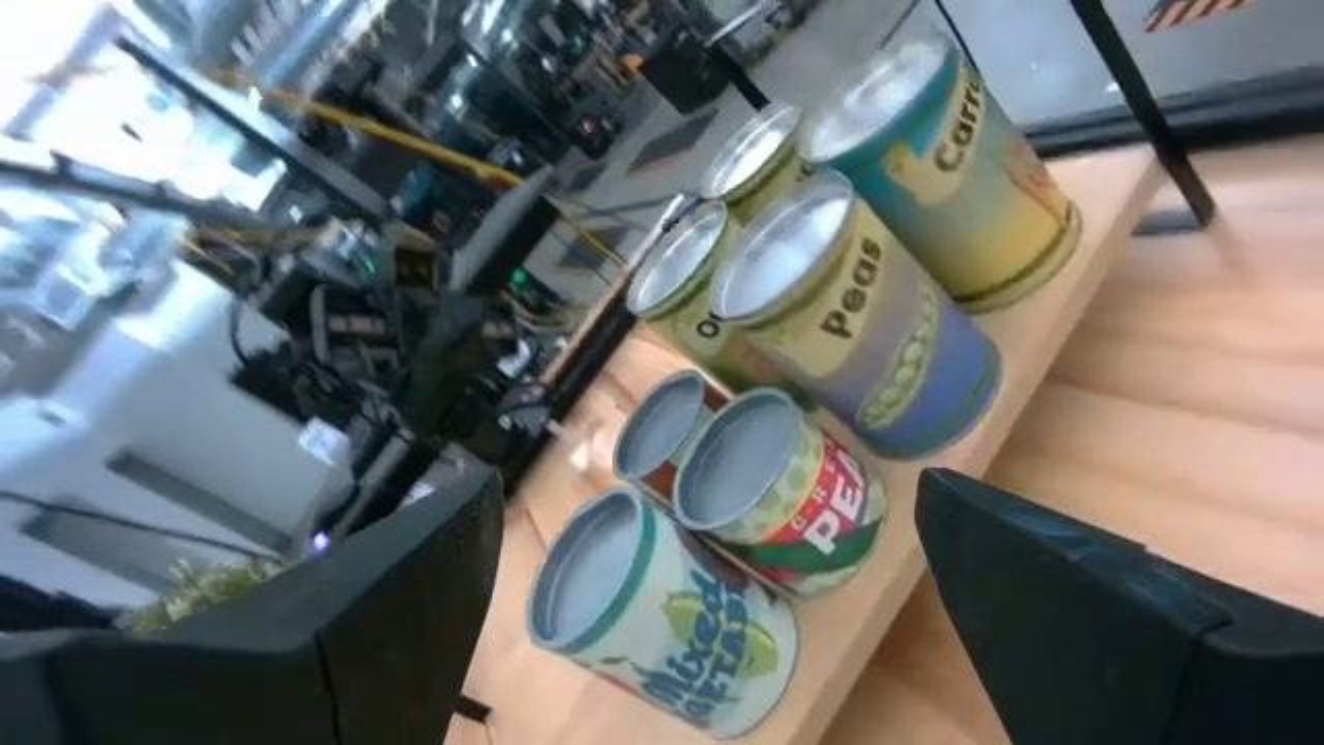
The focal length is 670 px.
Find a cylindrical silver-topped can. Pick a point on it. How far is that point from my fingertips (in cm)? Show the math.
Where the fingertips would meet: pixel (719, 491), depth ≈ 10.9 cm
Cylindrical silver-topped can: pixel (824, 290), depth ≈ 22.7 cm
Ahead = object depth − fingertip depth = 22.7 − 10.9 = 11.8 cm
Right of the fingertips ≈ 4.7 cm
Down from the fingertips ≈ -4.7 cm
Straight-line distance = √(ahead² + right² + down²) = √(11.8² + 4.7² + (-4.7)²) = 13.5 cm
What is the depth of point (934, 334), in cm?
24.6
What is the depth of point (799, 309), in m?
0.23
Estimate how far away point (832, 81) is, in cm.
347.0
